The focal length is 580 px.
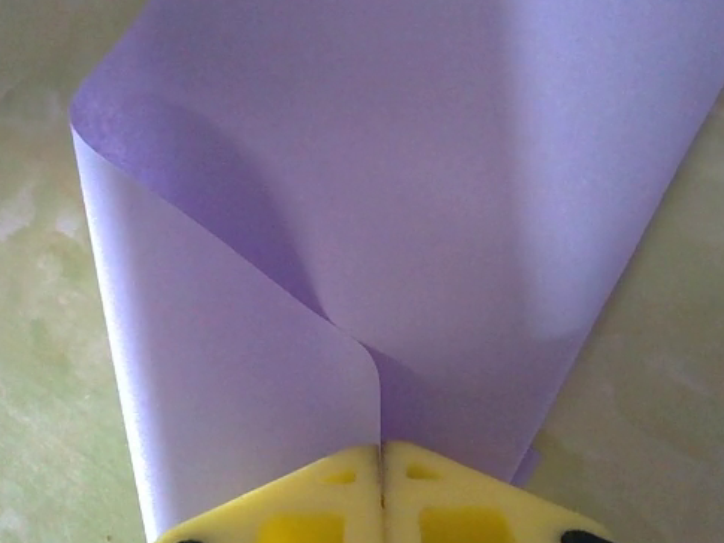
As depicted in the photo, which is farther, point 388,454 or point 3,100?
point 3,100

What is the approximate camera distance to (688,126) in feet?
0.279

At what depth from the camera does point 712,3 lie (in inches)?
3.30

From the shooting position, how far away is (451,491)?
75mm

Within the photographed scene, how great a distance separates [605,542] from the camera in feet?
0.206

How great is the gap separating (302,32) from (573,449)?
84 mm

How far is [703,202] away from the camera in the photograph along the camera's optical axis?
8.4cm

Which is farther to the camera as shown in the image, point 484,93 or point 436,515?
point 484,93

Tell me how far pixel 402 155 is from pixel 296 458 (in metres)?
0.054

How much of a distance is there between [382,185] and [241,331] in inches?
1.41

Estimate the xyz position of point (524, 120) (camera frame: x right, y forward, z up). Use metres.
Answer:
(0.026, 0.092, 0.024)

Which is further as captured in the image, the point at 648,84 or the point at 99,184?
the point at 99,184

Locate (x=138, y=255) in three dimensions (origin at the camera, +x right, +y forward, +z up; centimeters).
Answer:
(-4.2, 11.0, 0.3)

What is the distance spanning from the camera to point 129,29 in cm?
11.3

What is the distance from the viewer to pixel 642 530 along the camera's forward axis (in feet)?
0.286

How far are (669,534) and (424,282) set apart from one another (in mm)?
52

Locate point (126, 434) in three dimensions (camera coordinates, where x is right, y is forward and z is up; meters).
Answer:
(-0.045, 0.112, -0.031)

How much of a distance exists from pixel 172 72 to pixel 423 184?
5.4 cm

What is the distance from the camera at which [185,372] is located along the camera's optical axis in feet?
0.350

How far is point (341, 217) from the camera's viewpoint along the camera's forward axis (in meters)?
0.099

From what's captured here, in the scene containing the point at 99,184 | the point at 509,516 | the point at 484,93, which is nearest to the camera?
the point at 509,516

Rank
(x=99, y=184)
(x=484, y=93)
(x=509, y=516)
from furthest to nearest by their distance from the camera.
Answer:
(x=99, y=184) → (x=484, y=93) → (x=509, y=516)

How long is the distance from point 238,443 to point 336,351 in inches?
0.98
